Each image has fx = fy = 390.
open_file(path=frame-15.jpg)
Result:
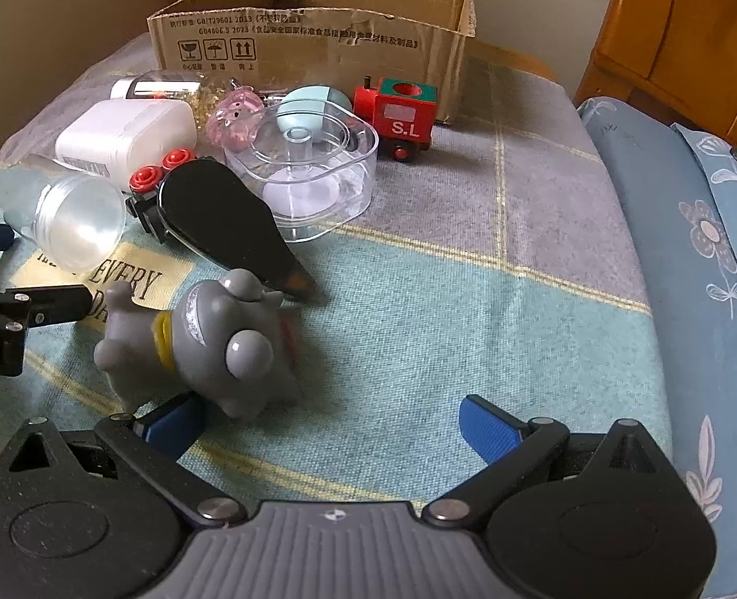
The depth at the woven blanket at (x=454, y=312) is 18 centimetres.
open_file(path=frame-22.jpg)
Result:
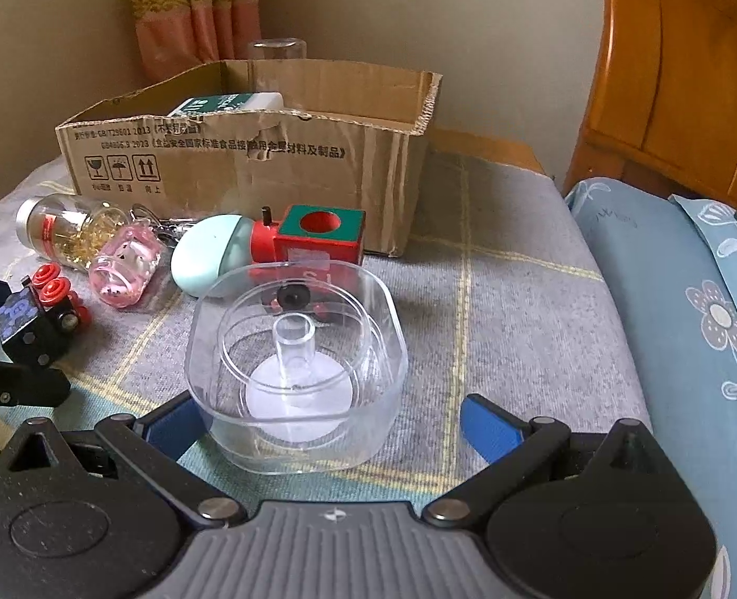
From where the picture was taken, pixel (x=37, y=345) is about 13 centimetres away.
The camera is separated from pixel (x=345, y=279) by 14 centimetres.
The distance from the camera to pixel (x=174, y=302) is 18 centimetres.
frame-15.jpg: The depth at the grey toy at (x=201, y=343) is 12 centimetres.
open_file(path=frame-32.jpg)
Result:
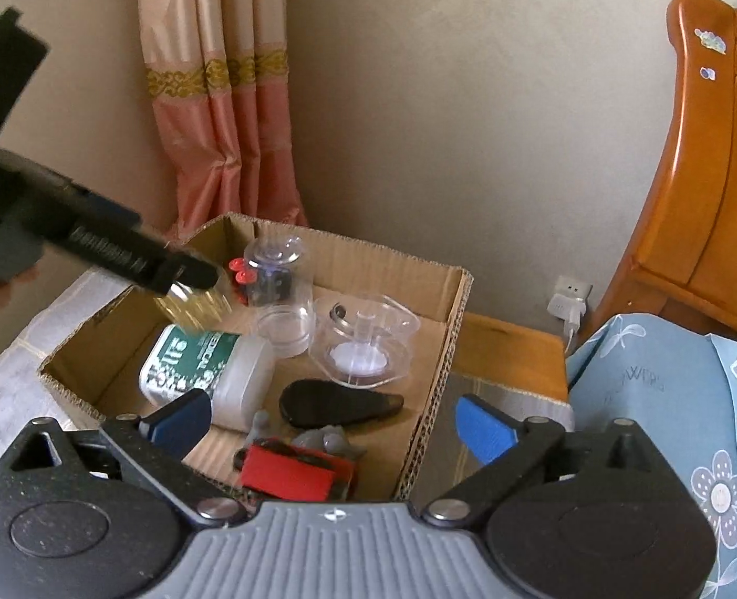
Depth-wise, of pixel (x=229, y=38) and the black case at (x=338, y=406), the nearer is the black case at (x=338, y=406).
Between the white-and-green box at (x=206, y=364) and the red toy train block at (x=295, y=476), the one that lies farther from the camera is the white-and-green box.
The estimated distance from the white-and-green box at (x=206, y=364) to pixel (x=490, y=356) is 25 centimetres.
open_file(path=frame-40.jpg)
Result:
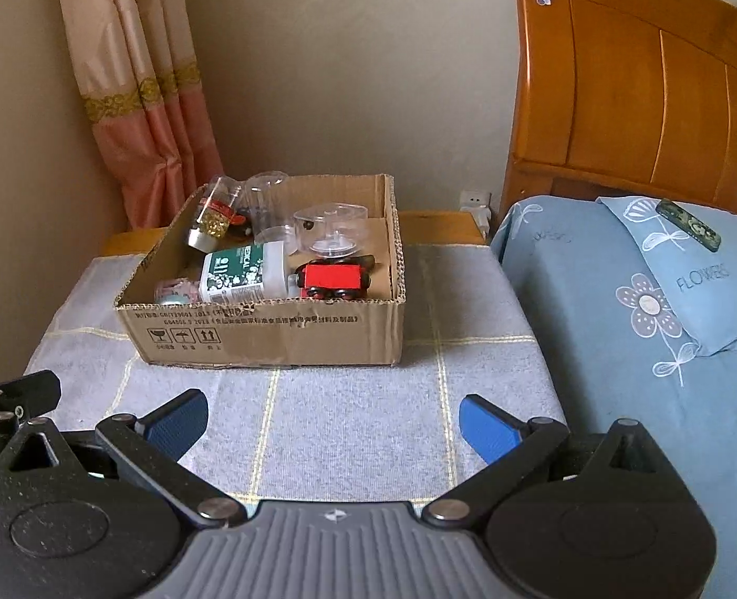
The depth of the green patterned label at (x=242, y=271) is 35 centimetres.
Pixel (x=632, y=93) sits 62 centimetres from the camera.
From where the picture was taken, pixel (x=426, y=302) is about 40 centimetres away.
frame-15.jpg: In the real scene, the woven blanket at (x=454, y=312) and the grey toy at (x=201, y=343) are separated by 11 centimetres, point to point.
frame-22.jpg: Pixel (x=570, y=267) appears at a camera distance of 24 centimetres.
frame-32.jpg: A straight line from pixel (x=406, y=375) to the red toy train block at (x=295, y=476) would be 17 centimetres long.
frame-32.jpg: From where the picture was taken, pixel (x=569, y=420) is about 30 centimetres away.
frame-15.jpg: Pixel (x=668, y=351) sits 32 centimetres from the camera.
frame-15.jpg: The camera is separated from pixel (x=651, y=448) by 7 centimetres.
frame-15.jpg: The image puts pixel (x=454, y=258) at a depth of 20 centimetres.
